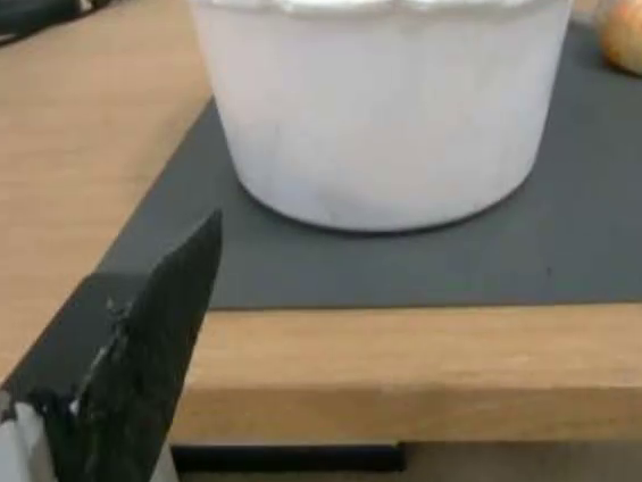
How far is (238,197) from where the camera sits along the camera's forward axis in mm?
333

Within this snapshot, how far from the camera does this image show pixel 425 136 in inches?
10.16

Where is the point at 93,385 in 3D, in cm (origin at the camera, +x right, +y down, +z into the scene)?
(-3.3, 1.6, 8.5)

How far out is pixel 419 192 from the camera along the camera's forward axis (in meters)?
0.274

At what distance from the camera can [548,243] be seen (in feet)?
0.882

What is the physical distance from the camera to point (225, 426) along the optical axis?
244 mm

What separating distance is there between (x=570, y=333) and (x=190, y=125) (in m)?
0.301

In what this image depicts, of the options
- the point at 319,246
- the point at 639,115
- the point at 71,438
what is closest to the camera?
the point at 71,438

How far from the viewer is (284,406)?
234 millimetres

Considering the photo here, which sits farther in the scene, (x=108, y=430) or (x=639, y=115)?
(x=639, y=115)

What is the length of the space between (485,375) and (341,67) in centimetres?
11.6

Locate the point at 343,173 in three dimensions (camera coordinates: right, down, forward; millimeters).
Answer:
(12, -25, 271)

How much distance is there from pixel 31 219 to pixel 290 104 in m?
0.178

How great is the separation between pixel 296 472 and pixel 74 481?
3.837 ft

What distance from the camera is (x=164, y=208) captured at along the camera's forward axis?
33.0 centimetres

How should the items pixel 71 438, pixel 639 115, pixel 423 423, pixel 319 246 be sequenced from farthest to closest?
1. pixel 639 115
2. pixel 319 246
3. pixel 423 423
4. pixel 71 438

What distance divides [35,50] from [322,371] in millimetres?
523

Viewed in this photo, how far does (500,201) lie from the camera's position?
30.1cm

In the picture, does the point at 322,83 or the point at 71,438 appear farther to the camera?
the point at 322,83

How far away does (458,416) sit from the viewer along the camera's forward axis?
22.1 cm

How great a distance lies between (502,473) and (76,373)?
1170 mm

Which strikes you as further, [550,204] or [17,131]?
[17,131]

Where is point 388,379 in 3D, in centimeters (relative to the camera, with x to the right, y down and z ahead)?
(2.7, 4.2, 22.2)
